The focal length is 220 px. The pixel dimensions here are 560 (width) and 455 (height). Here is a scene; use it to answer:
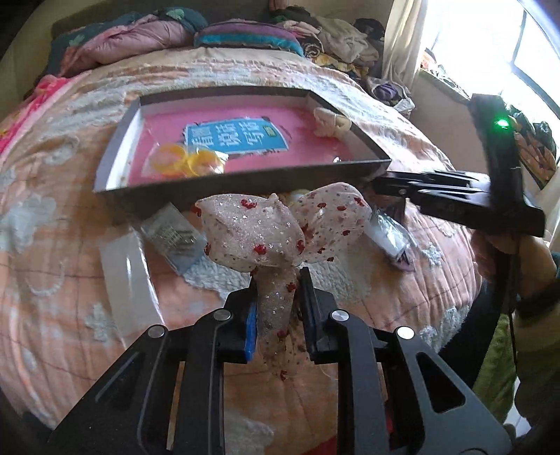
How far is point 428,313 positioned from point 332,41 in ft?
6.046

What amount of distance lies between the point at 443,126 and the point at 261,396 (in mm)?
1885

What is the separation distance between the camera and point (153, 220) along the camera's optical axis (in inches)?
5.35

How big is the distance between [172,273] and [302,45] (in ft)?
5.511

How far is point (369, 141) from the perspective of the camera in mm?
249

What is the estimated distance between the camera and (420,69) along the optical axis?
45.40 inches

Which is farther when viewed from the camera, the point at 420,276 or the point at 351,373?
the point at 420,276

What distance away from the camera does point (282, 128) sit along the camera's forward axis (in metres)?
0.282

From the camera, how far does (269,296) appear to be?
0.098m

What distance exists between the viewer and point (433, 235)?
0.222m

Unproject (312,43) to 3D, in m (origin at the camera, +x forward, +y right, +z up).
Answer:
(1.180, 0.243, 1.339)

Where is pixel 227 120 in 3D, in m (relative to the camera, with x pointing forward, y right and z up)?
(0.274, -0.073, 0.144)

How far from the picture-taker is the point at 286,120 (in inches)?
12.10

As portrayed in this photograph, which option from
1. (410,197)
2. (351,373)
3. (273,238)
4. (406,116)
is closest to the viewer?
(351,373)

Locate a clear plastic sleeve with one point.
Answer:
[126, 280]

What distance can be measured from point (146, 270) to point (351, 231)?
130 millimetres

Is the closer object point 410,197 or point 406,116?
point 410,197

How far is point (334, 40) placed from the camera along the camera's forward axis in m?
1.188

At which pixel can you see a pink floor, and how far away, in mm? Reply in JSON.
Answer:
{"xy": [257, 162], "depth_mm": 226}
